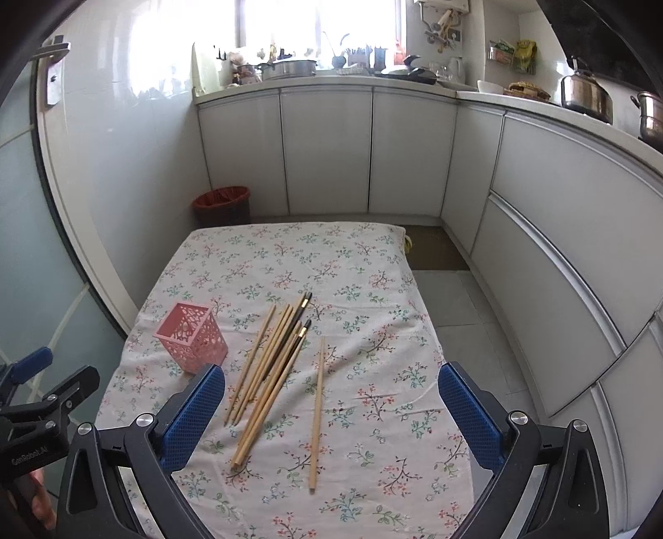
est. distance the spot at (x=435, y=495) to the spot at (x=357, y=260) (cm) = 48.6
est. distance the spot at (x=336, y=472) to the spot at (x=175, y=275) (cm) = 55.9
est. distance the spot at (x=311, y=443) to the spot at (x=364, y=426) (cm) = 7.5
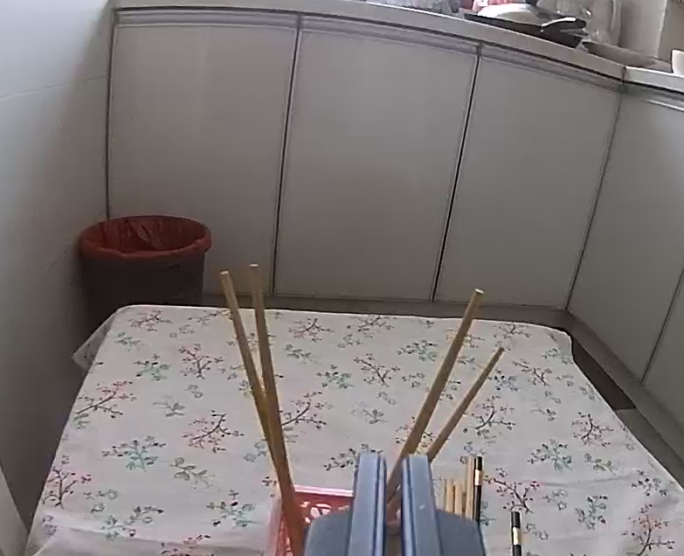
est. distance the spot at (x=146, y=40) to the spot at (x=526, y=67) (cm) = 84.0
est. distance the spot at (x=368, y=50) to the spot at (x=631, y=441) (cm) = 91.4
est. distance the spot at (x=196, y=229) to the spot at (x=458, y=65) (cm) = 66.4
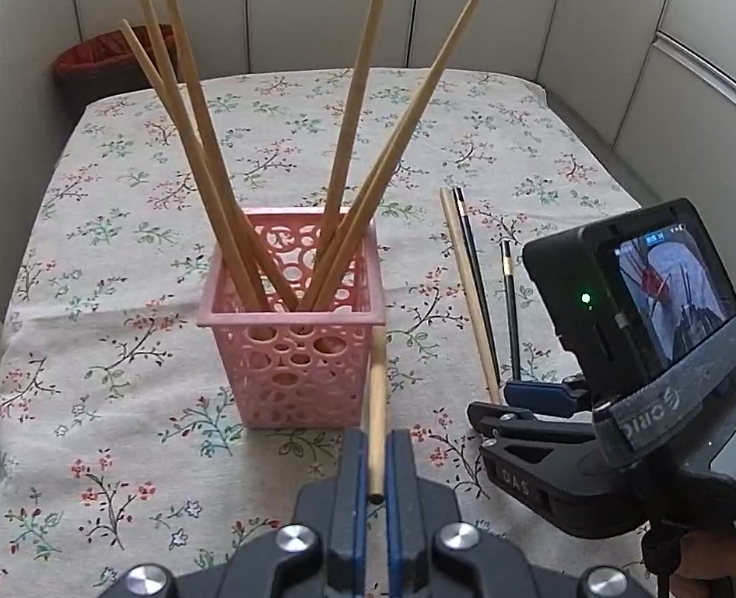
est. distance the spot at (x=517, y=123) to the spot at (x=508, y=321) (cm) = 30.9
est. distance the spot at (x=173, y=298) to the spot at (x=102, y=368) (cm) = 7.0
est. distance the spot at (x=97, y=508) to the spot at (x=615, y=219) (cm) = 27.9
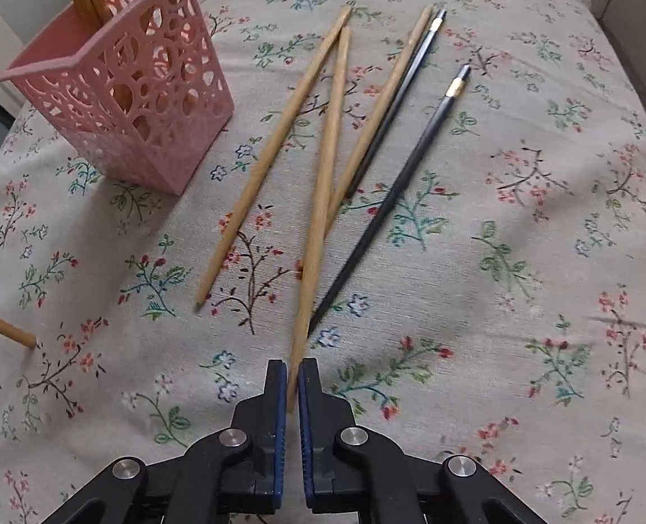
est. distance the spot at (x=57, y=336) to the spot at (x=491, y=314) (cm) = 22.2
est. distance the spot at (x=302, y=83) to the spot at (x=288, y=32) (cm) = 6.5
est. distance the spot at (x=33, y=316) to the spot at (x=583, y=197) (cm) = 33.1
